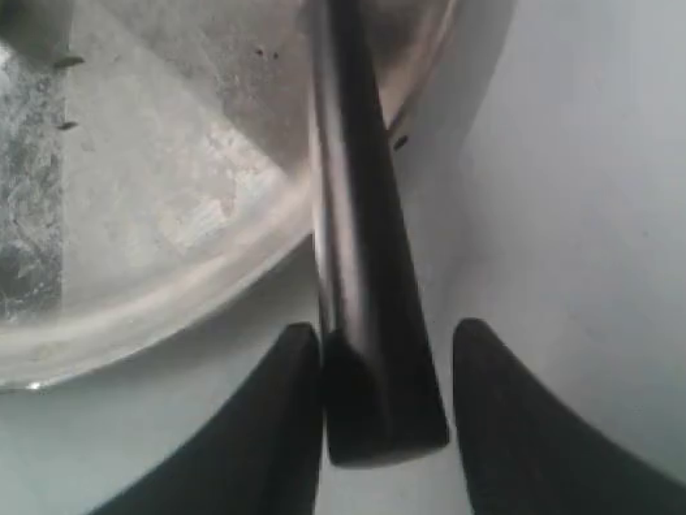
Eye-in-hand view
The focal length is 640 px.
Find the depth of point (100, 345). Give it in centimetres.
Answer: 17.5
Distance of point (600, 184) from the lens, in centimetres?
Answer: 15.1
Which one is farther, camera-wise: point (648, 278) or point (90, 327)?
Answer: point (90, 327)
Estimate the camera's range to point (214, 200). Give it in centimetres.
Answer: 17.6
